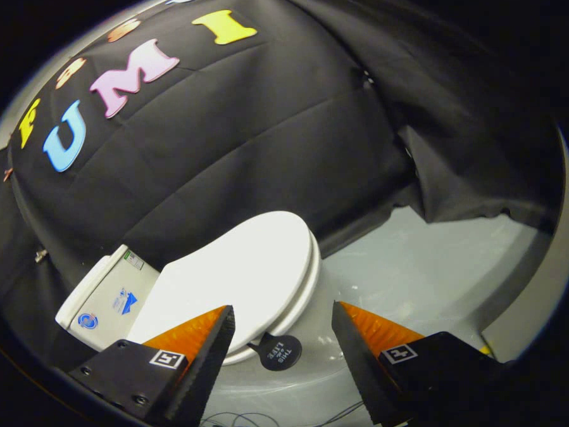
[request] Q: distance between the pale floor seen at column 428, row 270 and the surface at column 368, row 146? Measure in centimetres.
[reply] 56.6
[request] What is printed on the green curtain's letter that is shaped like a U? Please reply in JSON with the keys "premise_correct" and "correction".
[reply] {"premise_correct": false, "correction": "The curtain behind the letter U is black, not green, and the U is a plain blue letter with no evident print on it."}
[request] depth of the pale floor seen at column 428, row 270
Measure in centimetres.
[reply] 52.4
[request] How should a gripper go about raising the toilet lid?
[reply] It should take hold of the lid's free front edge or the tab there and swing it upward gently about the hinge near the tank.
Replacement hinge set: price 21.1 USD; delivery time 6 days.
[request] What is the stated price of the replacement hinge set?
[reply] The stated price of the replacement hinge set is 21.1 USD.
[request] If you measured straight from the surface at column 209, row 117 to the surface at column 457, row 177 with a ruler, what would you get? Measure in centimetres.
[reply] 95.5
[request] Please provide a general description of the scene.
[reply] A white toilet with its lid closed stands on a pale floor in front of a black fabric backdrop decorated with colourful letters. Two dark gripper fingers with orange inner parts extend into the view from the bottom. The image is seen through a wide, fisheye-like lens with dark corners.
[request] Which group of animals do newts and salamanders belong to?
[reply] Amphibians.
